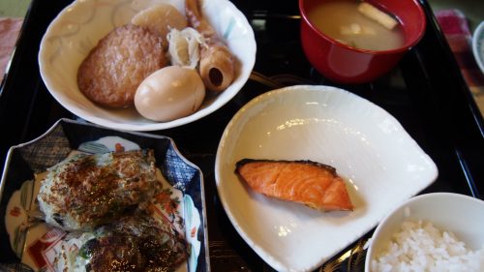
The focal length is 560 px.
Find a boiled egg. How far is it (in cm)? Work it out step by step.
Position in the image: (169, 94)
Edges: (135, 105), (202, 83)
Apparent span = √((202 - 135)² + (105 - 83)²) = 71 px
True span ≈ 5.4 cm
Distance = focal length × true span / apparent span = 560 × 5.4 / 71 = 42.6 cm
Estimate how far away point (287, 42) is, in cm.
54.4
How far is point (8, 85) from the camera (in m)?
0.450
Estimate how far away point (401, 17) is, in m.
0.484
